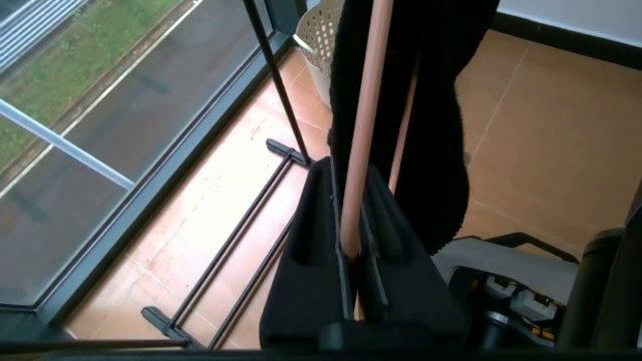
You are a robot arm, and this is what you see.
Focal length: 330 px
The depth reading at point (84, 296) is 113 cm.
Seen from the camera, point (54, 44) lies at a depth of 77 cm.
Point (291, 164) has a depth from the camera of 128 cm.
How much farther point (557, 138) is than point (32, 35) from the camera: 49 cm.
